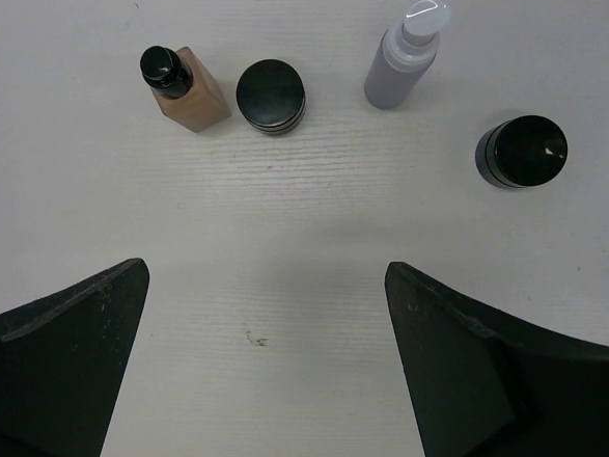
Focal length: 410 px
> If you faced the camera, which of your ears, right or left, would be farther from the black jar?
right
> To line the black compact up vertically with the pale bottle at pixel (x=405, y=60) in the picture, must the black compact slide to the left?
no
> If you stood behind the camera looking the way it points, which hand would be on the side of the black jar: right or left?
right
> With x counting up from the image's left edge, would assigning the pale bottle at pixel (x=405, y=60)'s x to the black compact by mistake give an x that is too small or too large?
too large
